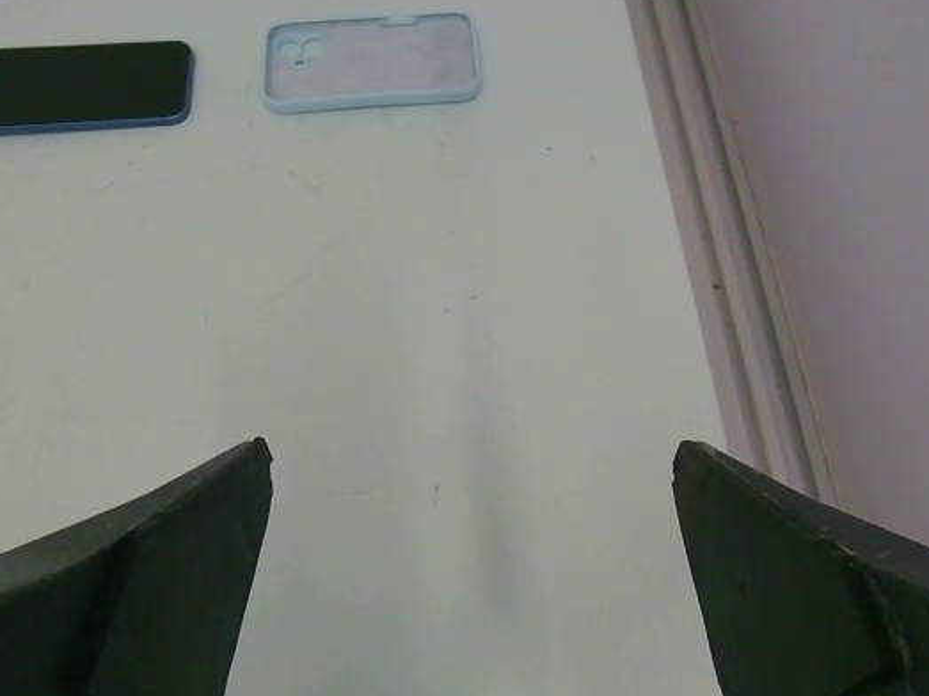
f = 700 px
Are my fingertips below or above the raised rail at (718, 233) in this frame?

below

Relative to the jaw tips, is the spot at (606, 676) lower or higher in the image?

lower

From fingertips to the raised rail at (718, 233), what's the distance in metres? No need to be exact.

0.36 metres

